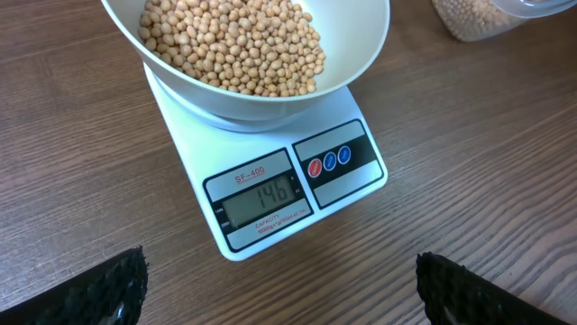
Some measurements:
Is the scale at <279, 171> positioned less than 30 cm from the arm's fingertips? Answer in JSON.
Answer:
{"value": true}
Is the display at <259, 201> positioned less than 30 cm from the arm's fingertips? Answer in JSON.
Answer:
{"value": true}
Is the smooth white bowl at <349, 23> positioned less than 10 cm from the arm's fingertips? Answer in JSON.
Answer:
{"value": false}
